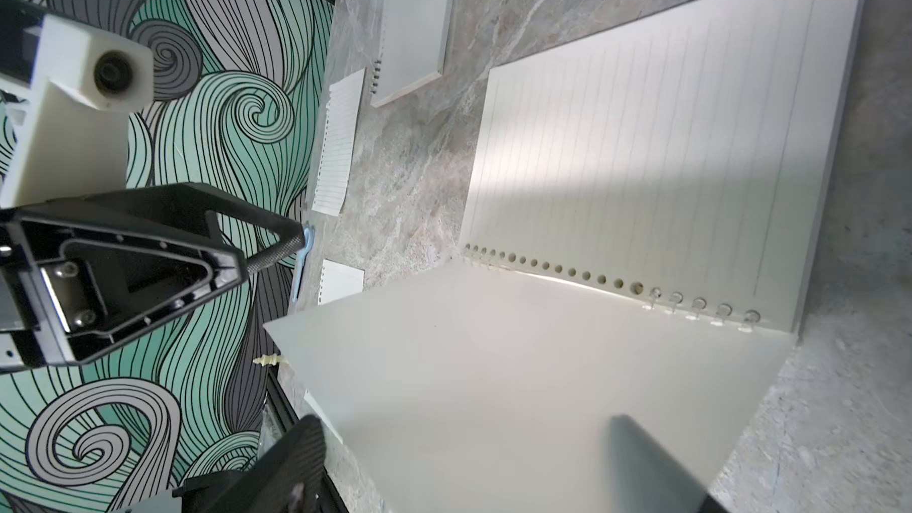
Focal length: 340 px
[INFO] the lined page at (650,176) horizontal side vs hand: right
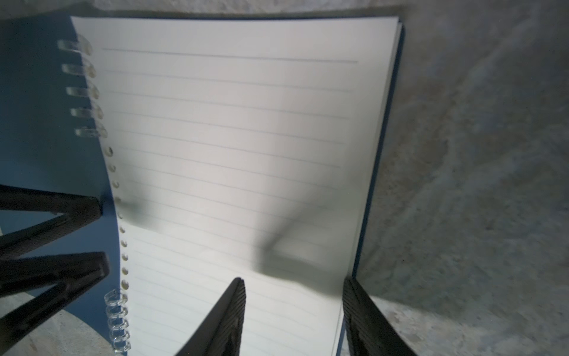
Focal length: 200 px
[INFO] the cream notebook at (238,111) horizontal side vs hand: left
